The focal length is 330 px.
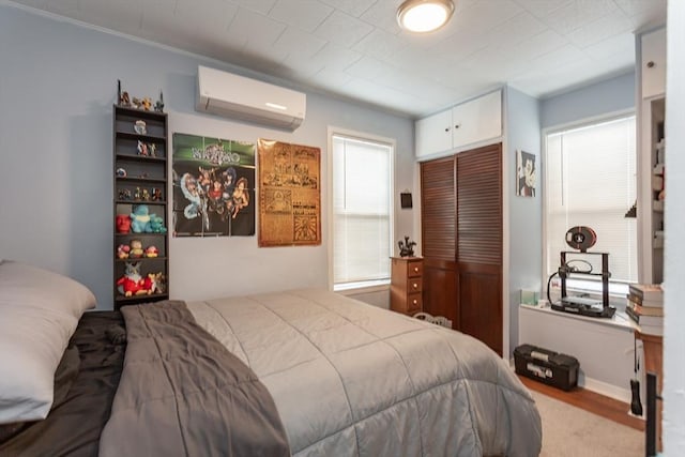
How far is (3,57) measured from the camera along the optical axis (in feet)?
6.53

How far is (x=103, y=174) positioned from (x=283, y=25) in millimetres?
1608

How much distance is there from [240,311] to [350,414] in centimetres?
111

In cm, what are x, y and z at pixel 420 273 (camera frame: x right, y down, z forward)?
(85, 49, 356)

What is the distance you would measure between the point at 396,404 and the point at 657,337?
55.4 inches

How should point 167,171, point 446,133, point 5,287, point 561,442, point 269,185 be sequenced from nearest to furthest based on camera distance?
point 5,287, point 561,442, point 167,171, point 269,185, point 446,133

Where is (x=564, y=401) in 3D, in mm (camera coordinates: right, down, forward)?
(1664, 1299, 2438)

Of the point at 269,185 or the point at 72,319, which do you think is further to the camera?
the point at 269,185

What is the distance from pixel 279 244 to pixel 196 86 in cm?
146

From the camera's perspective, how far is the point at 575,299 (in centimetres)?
287

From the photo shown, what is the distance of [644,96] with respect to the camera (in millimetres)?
2184

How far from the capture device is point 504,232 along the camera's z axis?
3039 millimetres

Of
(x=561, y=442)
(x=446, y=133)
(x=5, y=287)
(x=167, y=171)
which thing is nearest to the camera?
(x=5, y=287)

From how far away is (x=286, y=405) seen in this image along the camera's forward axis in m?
1.10

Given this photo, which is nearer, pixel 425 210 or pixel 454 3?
pixel 454 3

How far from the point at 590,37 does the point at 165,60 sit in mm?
3114

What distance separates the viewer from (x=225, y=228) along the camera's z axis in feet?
8.89

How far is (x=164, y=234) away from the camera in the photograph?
2389 millimetres

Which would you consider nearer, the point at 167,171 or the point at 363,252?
the point at 167,171

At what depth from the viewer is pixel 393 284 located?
363cm

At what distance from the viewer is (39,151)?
207 centimetres

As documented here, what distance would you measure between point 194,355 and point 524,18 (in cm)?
270

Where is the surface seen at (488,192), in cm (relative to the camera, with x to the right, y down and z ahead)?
(144, -36, 320)
